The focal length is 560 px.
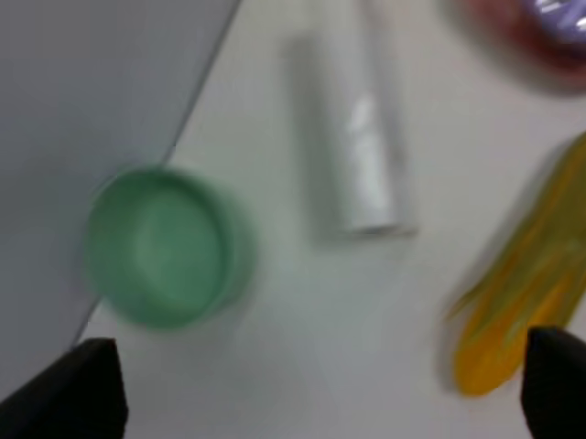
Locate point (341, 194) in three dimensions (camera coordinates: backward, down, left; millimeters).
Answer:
(-368, -14, -32)

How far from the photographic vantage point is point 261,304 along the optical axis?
379 millimetres

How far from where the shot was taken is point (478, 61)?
353 mm

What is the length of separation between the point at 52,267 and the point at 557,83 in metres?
0.35

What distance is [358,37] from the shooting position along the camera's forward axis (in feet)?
1.22

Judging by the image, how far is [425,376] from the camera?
341mm

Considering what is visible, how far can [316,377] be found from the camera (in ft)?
1.19

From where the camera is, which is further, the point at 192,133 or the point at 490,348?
the point at 192,133

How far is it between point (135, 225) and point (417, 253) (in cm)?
20.4

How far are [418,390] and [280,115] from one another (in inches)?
7.98

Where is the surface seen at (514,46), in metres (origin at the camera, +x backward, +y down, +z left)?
(-0.345, -0.104, -0.136)

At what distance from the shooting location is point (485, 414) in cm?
32.8

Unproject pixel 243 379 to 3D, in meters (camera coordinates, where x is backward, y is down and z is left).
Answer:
(-0.378, 0.110, 0.033)

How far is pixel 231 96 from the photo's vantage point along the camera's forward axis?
0.41 meters

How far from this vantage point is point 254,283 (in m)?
0.38

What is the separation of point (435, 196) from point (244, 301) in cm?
14.5

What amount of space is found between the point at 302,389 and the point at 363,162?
0.15 m

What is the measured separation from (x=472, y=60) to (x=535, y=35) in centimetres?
3.8

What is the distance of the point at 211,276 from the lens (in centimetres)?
39.4
